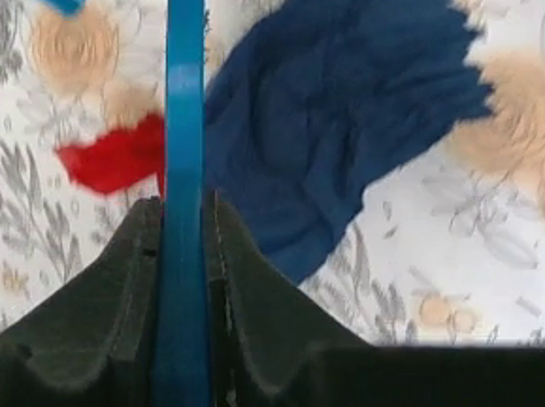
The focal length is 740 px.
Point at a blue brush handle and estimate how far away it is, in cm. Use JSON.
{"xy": [180, 404], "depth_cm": 9.7}
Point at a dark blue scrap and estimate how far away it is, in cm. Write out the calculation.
Pixel: (344, 83)
Opposite edges: (272, 14), (406, 160)
Size in pixels = sqrt((406 - 272)**2 + (160 - 14)**2) = 198 px
Real size ~ 7.4 cm
Depth = focal length * real size / size in pixels = 740 * 7.4 / 198 = 27.7 cm
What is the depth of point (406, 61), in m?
0.270
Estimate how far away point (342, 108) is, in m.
0.277
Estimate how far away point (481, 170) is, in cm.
27.0
